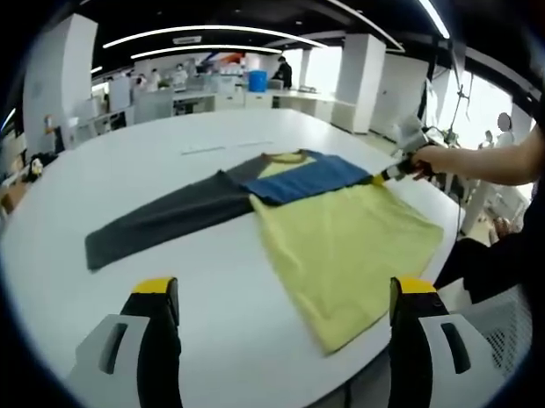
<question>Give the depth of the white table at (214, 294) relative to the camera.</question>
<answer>I'd say 7.3 inches.</answer>
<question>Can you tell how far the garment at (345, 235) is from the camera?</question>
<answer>It's about 10.8 inches away.</answer>
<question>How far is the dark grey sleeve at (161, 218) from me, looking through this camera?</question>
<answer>10.4 inches, roughly.</answer>
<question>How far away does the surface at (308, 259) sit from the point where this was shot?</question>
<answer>Maybe 9.3 inches.</answer>
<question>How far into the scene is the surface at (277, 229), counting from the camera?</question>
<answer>Somewhere near 10.7 inches.</answer>
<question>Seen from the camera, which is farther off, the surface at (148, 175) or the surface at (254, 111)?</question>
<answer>The surface at (254, 111), I'd say.</answer>
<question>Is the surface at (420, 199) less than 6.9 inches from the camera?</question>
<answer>No.</answer>
